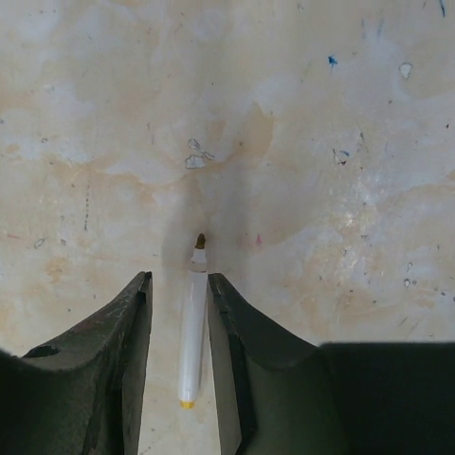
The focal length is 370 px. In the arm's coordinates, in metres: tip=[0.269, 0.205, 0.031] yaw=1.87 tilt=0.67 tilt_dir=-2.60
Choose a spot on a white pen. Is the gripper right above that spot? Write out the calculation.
White pen: pixel (193, 312)
Going straight down, the gripper lands at: (189, 266)
Offset right in the picture ≈ 0.001 m
Offset up in the picture ≈ -0.023 m
Picture right, in the arm's axes = (cos(yaw), sin(yaw)) = (cos(1.87), sin(1.87)) = (-0.295, 0.956)
Picture up, in the arm's axes = (-sin(yaw), cos(yaw)) = (-0.956, -0.295)
Move = offset right · picture right + offset up · picture up = 0.001 · (-0.295, 0.956) + (-0.023) · (-0.956, -0.295) = (0.022, 0.008) m
New position = tip + move = (0.269, 0.205) + (0.022, 0.008) = (0.291, 0.213) m
Distance to move = √(0.022² + 0.008²) = 0.023 m
Lined up (within 0.02 m)? 0.023 ≥ 0.02, so no
